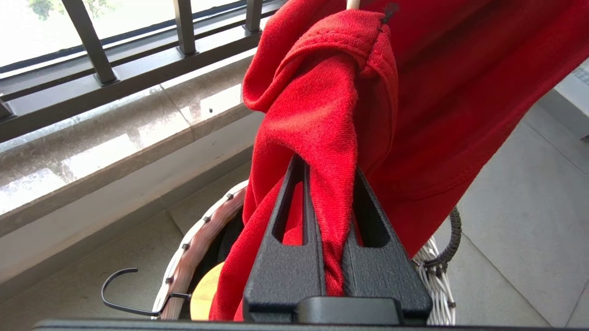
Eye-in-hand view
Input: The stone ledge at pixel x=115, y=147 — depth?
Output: Roughly 0.45 m from the viewpoint.
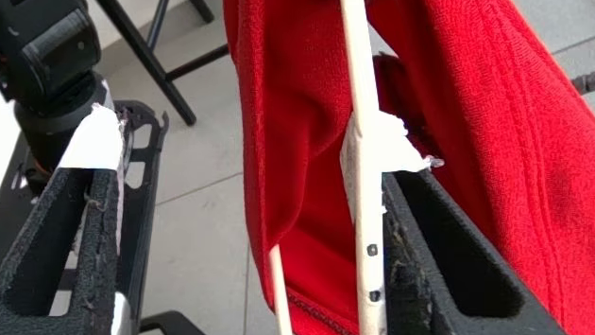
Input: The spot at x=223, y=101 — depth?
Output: Roughly 1.35 m from the viewpoint.
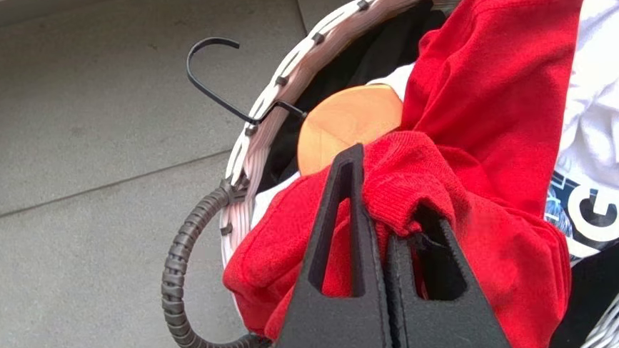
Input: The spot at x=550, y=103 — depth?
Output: Roughly 0.31 m from the viewpoint.
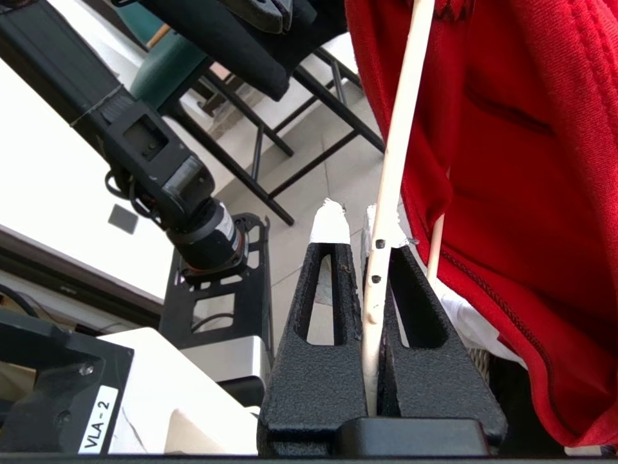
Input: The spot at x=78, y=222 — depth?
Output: Roughly 1.33 m from the viewpoint.
